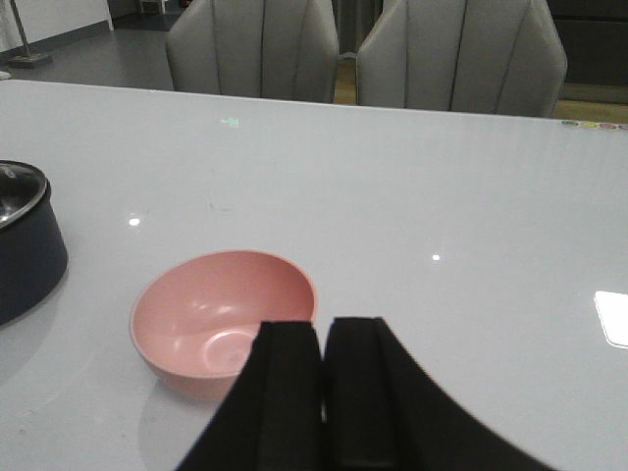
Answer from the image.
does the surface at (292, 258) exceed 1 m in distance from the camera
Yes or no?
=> no
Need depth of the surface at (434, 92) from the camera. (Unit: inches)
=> approximately 46.6 in
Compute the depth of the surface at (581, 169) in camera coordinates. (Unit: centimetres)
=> approximately 65.0 cm
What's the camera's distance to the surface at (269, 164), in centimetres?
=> approximately 67.5 cm
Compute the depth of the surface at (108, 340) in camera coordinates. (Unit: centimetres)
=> approximately 40.4 cm
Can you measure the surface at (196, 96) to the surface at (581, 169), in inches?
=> approximately 25.8 in
